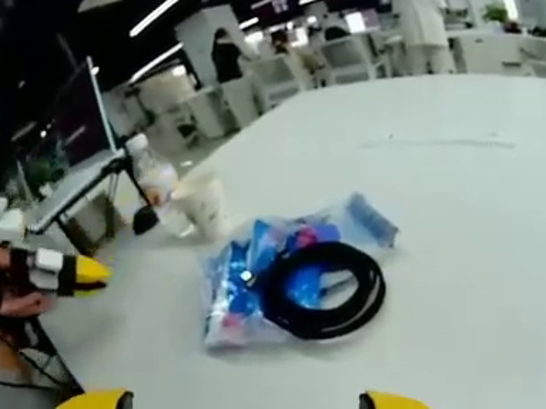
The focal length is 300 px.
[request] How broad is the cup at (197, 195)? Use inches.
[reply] 2.6 in
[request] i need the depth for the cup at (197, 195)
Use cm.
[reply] 39.3 cm
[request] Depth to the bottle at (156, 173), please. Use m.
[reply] 0.425 m
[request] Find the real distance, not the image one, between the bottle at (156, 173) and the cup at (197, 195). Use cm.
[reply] 8.5 cm
